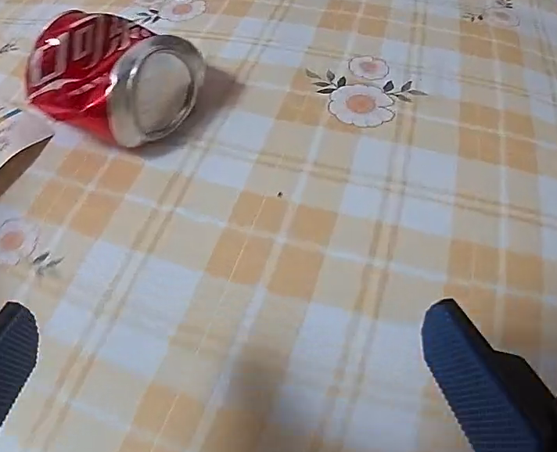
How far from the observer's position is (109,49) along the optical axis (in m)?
0.265

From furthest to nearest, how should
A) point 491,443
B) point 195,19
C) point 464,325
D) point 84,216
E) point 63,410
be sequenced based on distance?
point 195,19, point 84,216, point 63,410, point 464,325, point 491,443

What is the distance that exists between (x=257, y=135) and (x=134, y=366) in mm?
142

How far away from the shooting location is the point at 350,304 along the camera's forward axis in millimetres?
205

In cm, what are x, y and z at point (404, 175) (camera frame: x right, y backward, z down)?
(6.7, -24.7, -2.5)

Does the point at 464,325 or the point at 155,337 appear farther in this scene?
the point at 155,337

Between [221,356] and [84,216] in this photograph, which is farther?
[84,216]

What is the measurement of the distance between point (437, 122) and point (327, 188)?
8.5 cm

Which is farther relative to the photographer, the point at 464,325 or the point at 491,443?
the point at 464,325

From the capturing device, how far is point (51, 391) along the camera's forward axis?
0.181 meters

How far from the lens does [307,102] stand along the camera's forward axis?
28.0cm

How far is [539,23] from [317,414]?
0.357 metres

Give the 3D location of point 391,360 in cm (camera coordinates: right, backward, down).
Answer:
(4.7, -19.0, 5.6)

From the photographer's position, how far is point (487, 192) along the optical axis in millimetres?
238

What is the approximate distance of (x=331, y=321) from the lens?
7.91 inches

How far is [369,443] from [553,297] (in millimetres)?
110

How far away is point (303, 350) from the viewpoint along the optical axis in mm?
193

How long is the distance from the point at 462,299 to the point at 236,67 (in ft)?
0.662

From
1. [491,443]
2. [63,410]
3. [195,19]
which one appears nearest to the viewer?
[491,443]

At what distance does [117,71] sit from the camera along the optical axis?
0.713ft

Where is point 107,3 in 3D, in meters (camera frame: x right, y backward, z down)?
(-0.147, -0.369, -0.192)

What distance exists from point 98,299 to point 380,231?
134 millimetres

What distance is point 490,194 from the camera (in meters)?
0.238
